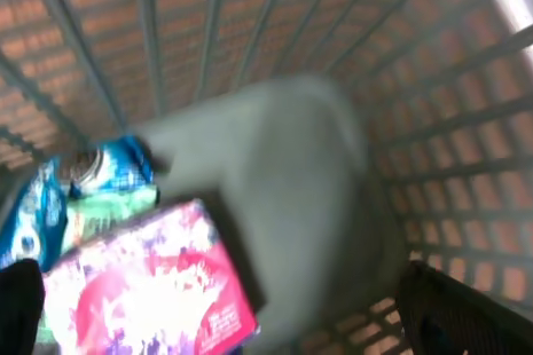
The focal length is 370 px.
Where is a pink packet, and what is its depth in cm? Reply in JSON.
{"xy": [154, 293], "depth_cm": 26.0}
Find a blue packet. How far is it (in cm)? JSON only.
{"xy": [45, 215], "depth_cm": 29.4}
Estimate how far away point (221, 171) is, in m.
0.356
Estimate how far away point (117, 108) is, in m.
0.279
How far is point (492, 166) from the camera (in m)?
0.256
